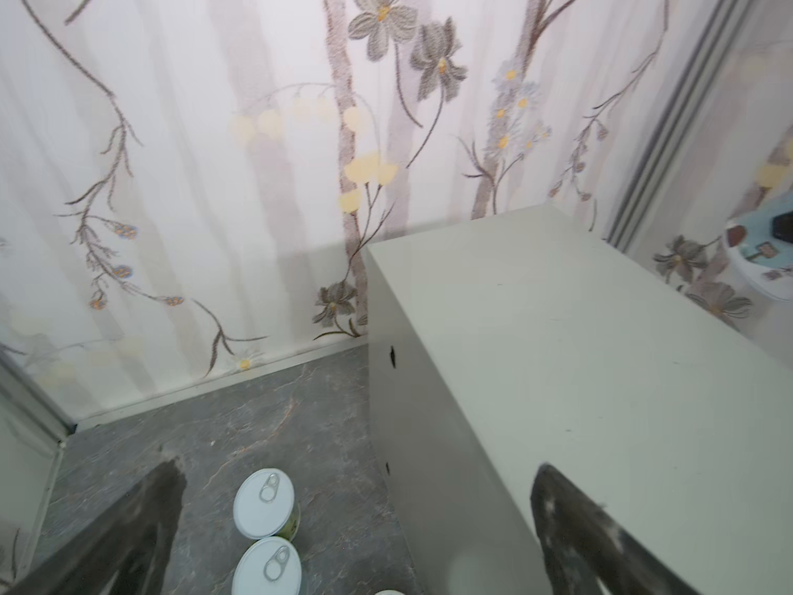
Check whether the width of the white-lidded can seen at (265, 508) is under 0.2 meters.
Yes.

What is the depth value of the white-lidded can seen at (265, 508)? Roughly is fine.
Depth: 0.44 meters.

